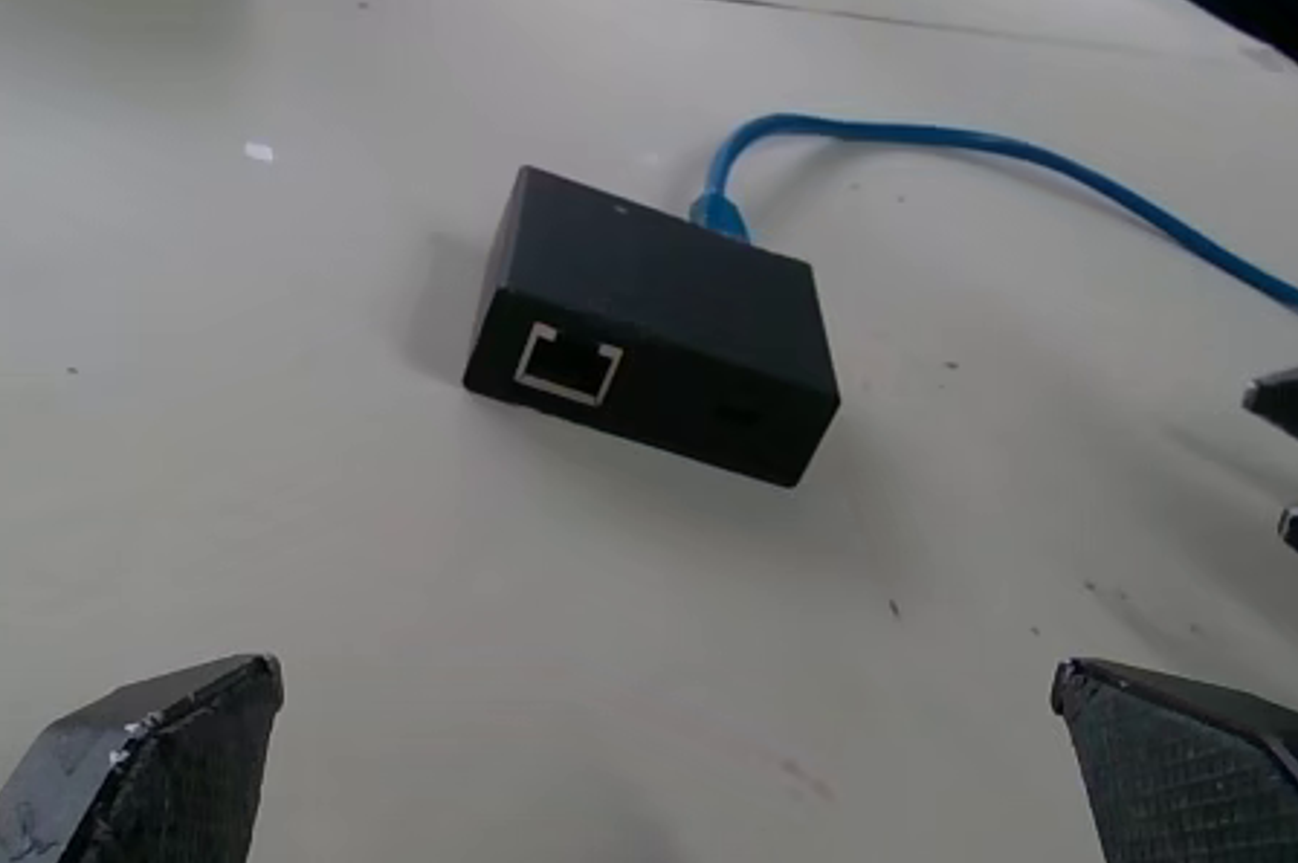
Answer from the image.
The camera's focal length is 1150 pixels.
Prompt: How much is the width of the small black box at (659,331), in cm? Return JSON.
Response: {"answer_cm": 5.8}

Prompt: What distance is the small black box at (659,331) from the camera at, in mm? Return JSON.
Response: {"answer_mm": 175}

